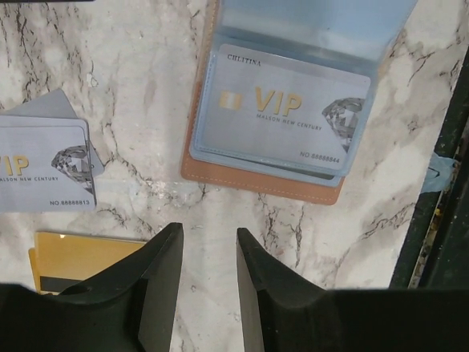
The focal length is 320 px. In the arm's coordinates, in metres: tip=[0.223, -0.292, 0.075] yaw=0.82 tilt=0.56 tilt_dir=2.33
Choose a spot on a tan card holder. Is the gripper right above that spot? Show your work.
Tan card holder: pixel (194, 170)
Where the gripper would land: (207, 196)
Offset right in the picture ≈ -0.007 m
Offset up in the picture ≈ 0.018 m
Picture right, in the arm's axes = (cos(yaw), sin(yaw)) = (cos(0.82), sin(0.82)) = (0.682, 0.731)
Picture up, in the arm's axes = (-sin(yaw), cos(yaw)) = (-0.731, 0.682)
Move = offset right × picture right + offset up × picture up = -0.007 × (0.682, 0.731) + 0.018 × (-0.731, 0.682) = (-0.018, 0.007) m
New position = tip + move = (0.223, -0.292) + (-0.018, 0.007) = (0.205, -0.285) m
Length of the move = √((-0.018)² + 0.007²) = 0.019 m
Lined up (within 0.02 m)? 0.019 < 0.02, so yes
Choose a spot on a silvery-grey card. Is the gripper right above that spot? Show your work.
Silvery-grey card: pixel (18, 168)
Where the gripper would land: (207, 196)
Offset right in the picture ≈ -0.115 m
Offset up in the picture ≈ 0.021 m
Picture right, in the arm's axes = (cos(yaw), sin(yaw)) = (cos(0.82), sin(0.82)) = (0.682, 0.731)
Picture up, in the arm's axes = (-sin(yaw), cos(yaw)) = (-0.731, 0.682)
Move = offset right × picture right + offset up × picture up = -0.115 × (0.682, 0.731) + 0.021 × (-0.731, 0.682) = (-0.094, -0.070) m
New position = tip + move = (0.223, -0.292) + (-0.094, -0.070) = (0.129, -0.362) m
Length of the move = √((-0.094)² + (-0.070)²) = 0.117 m
Lined up (within 0.02 m)? 0.117 ≥ 0.02, so no
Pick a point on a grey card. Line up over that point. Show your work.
Grey card: pixel (53, 104)
Where the gripper would land: (207, 196)
Offset right in the picture ≈ -0.088 m
Offset up in the picture ≈ 0.059 m
Picture right, in the arm's axes = (cos(yaw), sin(yaw)) = (cos(0.82), sin(0.82)) = (0.682, 0.731)
Picture up, in the arm's axes = (-sin(yaw), cos(yaw)) = (-0.731, 0.682)
Move = offset right × picture right + offset up × picture up = -0.088 × (0.682, 0.731) + 0.059 × (-0.731, 0.682) = (-0.103, -0.024) m
New position = tip + move = (0.223, -0.292) + (-0.103, -0.024) = (0.120, -0.316) m
Length of the move = √((-0.103)² + (-0.024)²) = 0.106 m
Lined up to begin with (within 0.02 m)? 0.106 ≥ 0.02, so no
